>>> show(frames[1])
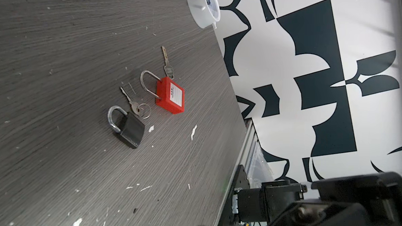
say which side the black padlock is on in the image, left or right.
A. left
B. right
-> A
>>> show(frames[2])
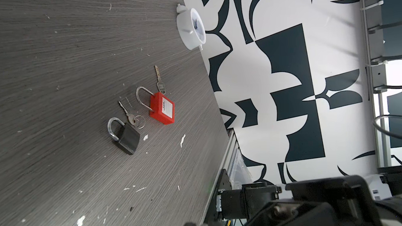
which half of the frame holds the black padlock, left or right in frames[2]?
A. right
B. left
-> B
